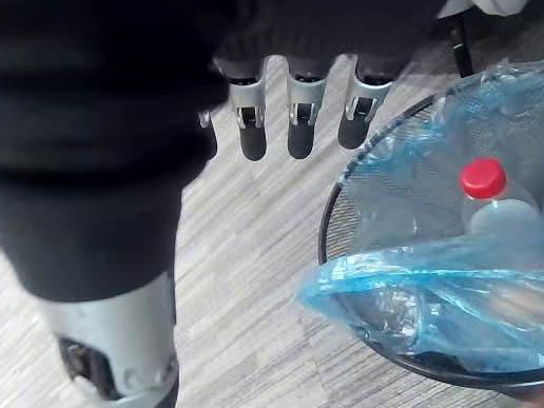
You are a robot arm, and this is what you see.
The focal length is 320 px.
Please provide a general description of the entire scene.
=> A round black mesh bin lined with a translucent blue bag stands on a light grey, streaked floor, and a clear container with a red cap rests inside it. Black and silver gripper parts extend into view from the top and left of the image.
Looking at this photo, is the point at (97, 279) farther from the camera than the point at (423, 283)?
=> no
Please tell me whether the point at (444, 138) or the point at (310, 256) is farther from the camera.
=> the point at (310, 256)
Please identify which of the point at (331, 274) and the point at (433, 286) is nearest the camera.
=> the point at (433, 286)
What distance separates the small bin at (334, 207) from the camera? (Unit: centimeters)
=> 29.4 cm
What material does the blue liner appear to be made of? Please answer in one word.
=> Plastic
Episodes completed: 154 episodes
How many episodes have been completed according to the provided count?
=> A total of 154 episodes have been completed.
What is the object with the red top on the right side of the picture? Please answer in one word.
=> Bottle
